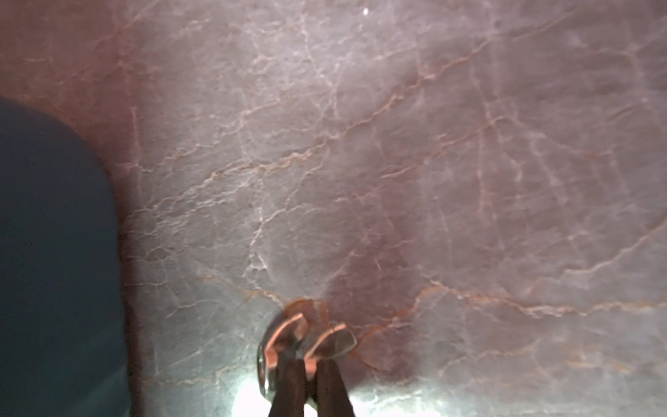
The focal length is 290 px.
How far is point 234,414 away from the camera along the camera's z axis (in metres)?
0.106

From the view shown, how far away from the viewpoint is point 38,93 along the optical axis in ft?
0.347

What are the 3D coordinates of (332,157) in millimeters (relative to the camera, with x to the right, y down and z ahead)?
(-1, -17, 103)

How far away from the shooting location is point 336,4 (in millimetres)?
102

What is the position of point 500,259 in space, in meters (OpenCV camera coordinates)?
(0.055, 0.016, 0.102)

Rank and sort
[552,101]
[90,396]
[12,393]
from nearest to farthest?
[12,393] < [90,396] < [552,101]

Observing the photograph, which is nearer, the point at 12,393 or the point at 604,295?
the point at 12,393

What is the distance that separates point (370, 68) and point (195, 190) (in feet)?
0.247

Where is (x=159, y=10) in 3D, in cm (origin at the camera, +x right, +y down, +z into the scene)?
(-6.5, -6.9, 10.4)

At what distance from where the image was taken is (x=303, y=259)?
0.340 feet

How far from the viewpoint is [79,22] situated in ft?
0.344

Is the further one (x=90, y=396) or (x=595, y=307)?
(x=595, y=307)

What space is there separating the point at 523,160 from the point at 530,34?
3.7 cm

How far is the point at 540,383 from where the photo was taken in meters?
0.102

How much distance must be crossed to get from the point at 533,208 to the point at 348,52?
0.079 metres

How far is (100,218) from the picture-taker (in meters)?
0.093

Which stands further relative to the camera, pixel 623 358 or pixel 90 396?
pixel 623 358

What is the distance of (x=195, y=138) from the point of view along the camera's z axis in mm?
104

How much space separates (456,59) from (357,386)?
0.111m

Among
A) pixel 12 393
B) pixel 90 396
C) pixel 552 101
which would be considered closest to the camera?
pixel 12 393

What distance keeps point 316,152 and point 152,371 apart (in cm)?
10.2

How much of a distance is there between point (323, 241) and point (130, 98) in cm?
8.9

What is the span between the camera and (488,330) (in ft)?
0.335
